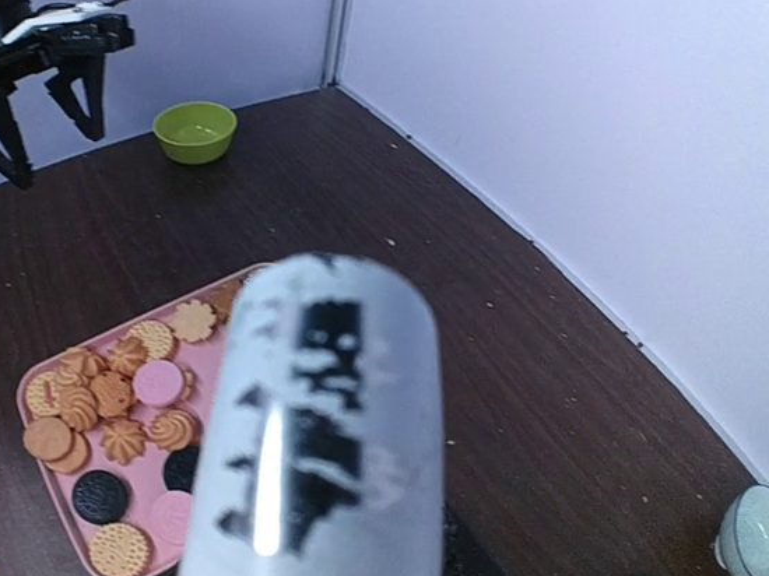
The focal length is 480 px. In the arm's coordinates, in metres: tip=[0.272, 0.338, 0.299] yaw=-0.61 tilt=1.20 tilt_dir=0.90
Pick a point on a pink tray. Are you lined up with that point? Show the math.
Pink tray: at (143, 474)
Spot straight below the gripper: (336, 516)
Offset right in the picture ≈ -0.120 m
Offset up in the picture ≈ 0.092 m
Picture right, in the arm's axes = (cos(yaw), sin(yaw)) = (cos(-0.61), sin(-0.61)) = (0.820, -0.573)
Picture up, in the arm's axes = (-sin(yaw), cos(yaw)) = (0.573, 0.820)
Move = offset right × picture right + offset up × picture up = -0.120 × (0.820, -0.573) + 0.092 × (0.573, 0.820) = (-0.046, 0.144) m
Goal = tip + move = (0.272, 0.338) + (-0.046, 0.144) = (0.226, 0.482) m
Distance to move = √((-0.046)² + 0.144²) = 0.151 m
Lined up (within 0.02 m)? 0.151 ≥ 0.02, so no
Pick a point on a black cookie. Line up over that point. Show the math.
Black cookie: at (99, 492)
Spot straight below the gripper: (336, 516)
Offset right in the picture ≈ -0.150 m
Offset up in the picture ≈ 0.067 m
Picture right, in the arm's axes = (cos(yaw), sin(yaw)) = (cos(-0.61), sin(-0.61)) = (0.820, -0.573)
Picture up, in the arm's axes = (-sin(yaw), cos(yaw)) = (0.573, 0.820)
Move = offset right × picture right + offset up × picture up = -0.150 × (0.820, -0.573) + 0.067 × (0.573, 0.820) = (-0.085, 0.141) m
Goal = tip + move = (0.272, 0.338) + (-0.085, 0.141) = (0.187, 0.479) m
Distance to move = √((-0.085)² + 0.141²) = 0.165 m
Lined up before moving (within 0.02 m)? 0.165 ≥ 0.02, so no
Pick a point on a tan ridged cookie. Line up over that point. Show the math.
Tan ridged cookie: at (118, 545)
Spot straight below the gripper: (336, 516)
Offset right in the picture ≈ -0.128 m
Offset up in the picture ≈ 0.026 m (measured parallel to the ground, though from here the point appears below the landing spot)
Picture right, in the arm's axes = (cos(yaw), sin(yaw)) = (cos(-0.61), sin(-0.61)) = (0.820, -0.573)
Picture up, in the arm's axes = (-sin(yaw), cos(yaw)) = (0.573, 0.820)
Move = offset right × picture right + offset up × picture up = -0.128 × (0.820, -0.573) + 0.026 × (0.573, 0.820) = (-0.090, 0.095) m
Goal = tip + move = (0.272, 0.338) + (-0.090, 0.095) = (0.182, 0.433) m
Distance to move = √((-0.090)² + 0.095²) = 0.131 m
Lined up before moving (within 0.02 m)? 0.131 ≥ 0.02, so no
